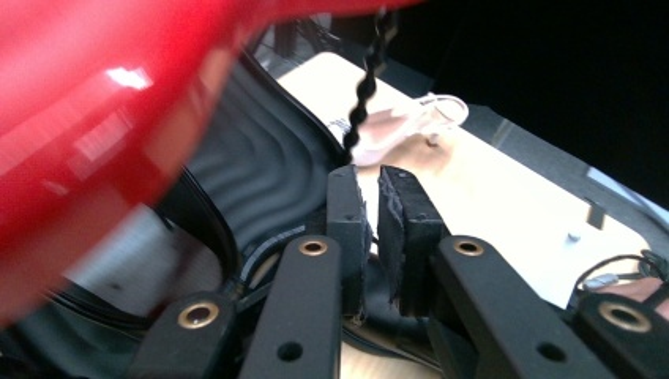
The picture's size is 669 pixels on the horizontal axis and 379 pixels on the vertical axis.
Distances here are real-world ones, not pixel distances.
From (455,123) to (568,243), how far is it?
0.227 m

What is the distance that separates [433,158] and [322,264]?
0.484m

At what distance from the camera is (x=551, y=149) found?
1.559m

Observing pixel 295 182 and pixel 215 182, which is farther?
pixel 295 182

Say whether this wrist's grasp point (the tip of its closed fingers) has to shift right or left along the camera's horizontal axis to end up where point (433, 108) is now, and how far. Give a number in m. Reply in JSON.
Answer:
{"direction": "right", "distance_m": 0.126}

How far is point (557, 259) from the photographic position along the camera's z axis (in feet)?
1.478

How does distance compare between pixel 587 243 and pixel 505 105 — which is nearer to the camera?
pixel 587 243

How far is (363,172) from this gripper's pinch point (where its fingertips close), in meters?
0.374

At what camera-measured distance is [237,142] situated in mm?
314

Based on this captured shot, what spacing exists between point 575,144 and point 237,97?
4.784ft

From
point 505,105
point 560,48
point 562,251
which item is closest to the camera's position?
point 562,251

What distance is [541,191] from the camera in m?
0.519

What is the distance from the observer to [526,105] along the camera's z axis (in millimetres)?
1353

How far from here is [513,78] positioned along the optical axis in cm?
131.4

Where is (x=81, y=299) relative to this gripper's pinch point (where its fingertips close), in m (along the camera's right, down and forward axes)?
(-0.153, 0.060, 0.080)

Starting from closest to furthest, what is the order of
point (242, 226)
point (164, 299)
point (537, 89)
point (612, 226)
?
1. point (164, 299)
2. point (242, 226)
3. point (612, 226)
4. point (537, 89)

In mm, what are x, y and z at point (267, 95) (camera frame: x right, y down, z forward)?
(-64, -90, 326)

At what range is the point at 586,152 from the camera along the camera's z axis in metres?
1.328

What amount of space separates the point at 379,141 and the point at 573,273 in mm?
307

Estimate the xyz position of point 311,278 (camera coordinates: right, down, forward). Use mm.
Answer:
(-4, 17, 65)

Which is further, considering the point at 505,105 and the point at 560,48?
the point at 505,105

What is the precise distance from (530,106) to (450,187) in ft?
3.583

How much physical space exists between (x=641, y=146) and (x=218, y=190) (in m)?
1.477

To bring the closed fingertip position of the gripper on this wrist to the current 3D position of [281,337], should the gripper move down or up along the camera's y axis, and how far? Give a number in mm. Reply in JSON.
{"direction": "down", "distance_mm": 20}

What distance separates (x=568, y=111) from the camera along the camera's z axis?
1.267 metres

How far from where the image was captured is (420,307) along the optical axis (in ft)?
0.280

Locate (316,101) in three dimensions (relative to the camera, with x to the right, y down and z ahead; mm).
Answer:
(-30, -143, 559)
